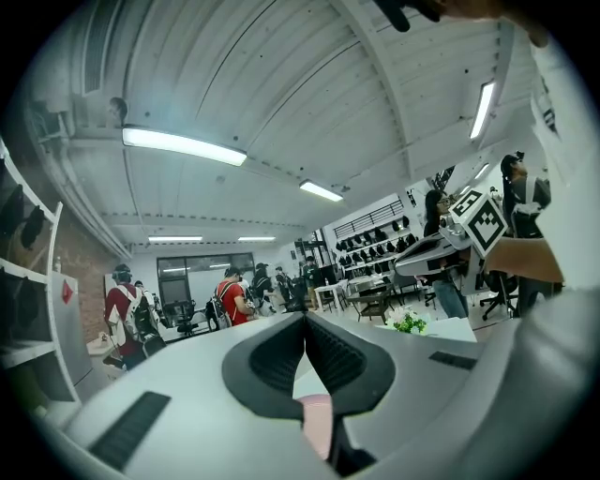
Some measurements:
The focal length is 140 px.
<question>What's the range from the camera to the surface at (249, 212) in m? Just the number.</question>
<answer>3.25</answer>
<question>What's the distance from my viewpoint to the surface at (410, 323) in m? Just the number.</question>
<answer>0.45</answer>
<question>distance from camera to the surface at (428, 270) in m? Just the number.</question>
<answer>0.19</answer>
<question>how far away is the surface at (268, 133) from the camera in this shot
Give it in m. Just the number.</question>
<answer>1.45</answer>
<question>What is the depth value of the surface at (237, 217) in m? Just the number.</question>
<answer>3.29</answer>
<question>Please give distance of the surface at (249, 212) from the surface at (428, 270). Give it in m. Just the number.</question>
<answer>3.49</answer>
<question>Next, the distance between the surface at (237, 217) and the surface at (268, 133). Give it in m. Just the number.</question>
<answer>2.30</answer>
